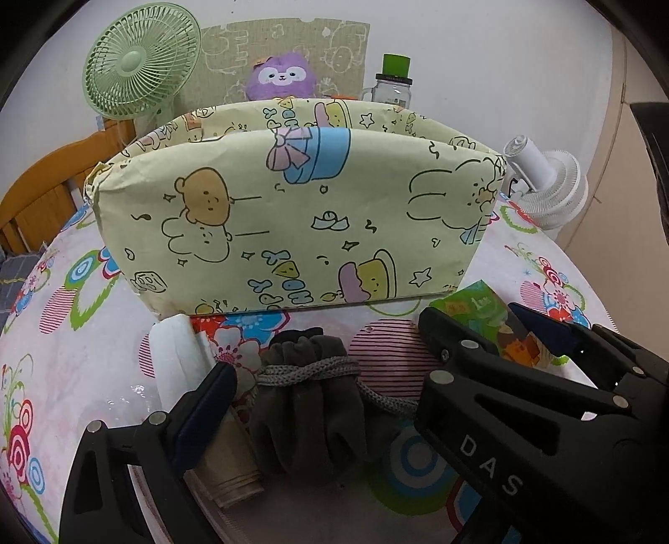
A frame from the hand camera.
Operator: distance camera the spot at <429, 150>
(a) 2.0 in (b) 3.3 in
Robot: b
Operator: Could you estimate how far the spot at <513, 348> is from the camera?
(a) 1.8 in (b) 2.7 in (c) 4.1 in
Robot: c
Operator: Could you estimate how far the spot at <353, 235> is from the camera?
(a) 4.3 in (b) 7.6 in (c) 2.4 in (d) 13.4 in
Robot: a
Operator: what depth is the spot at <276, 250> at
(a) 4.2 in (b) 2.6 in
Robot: a
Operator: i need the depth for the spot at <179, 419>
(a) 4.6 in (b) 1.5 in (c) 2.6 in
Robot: c
